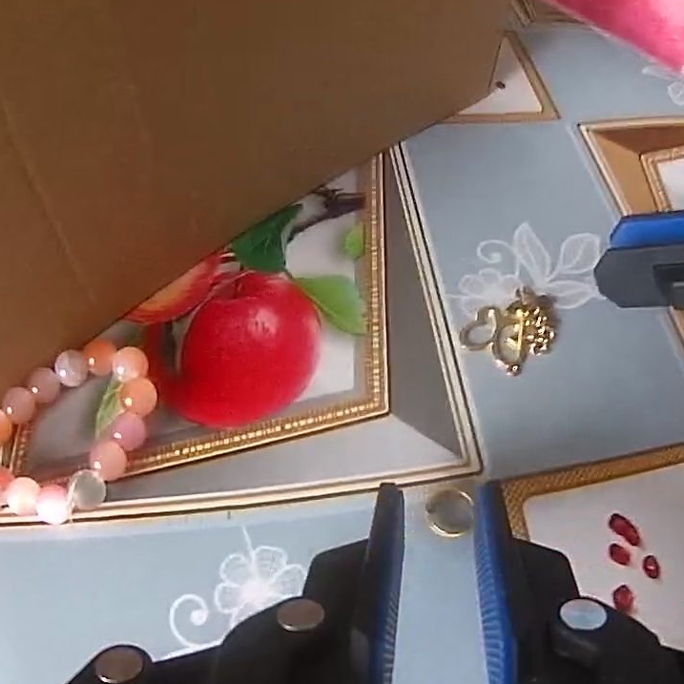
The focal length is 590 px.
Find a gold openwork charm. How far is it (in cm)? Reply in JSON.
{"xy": [516, 330], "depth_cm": 16.5}
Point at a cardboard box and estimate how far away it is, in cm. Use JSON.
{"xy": [29, 97], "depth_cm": 8.3}
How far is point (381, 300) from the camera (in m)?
0.165
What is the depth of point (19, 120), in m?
0.084
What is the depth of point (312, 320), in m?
0.159
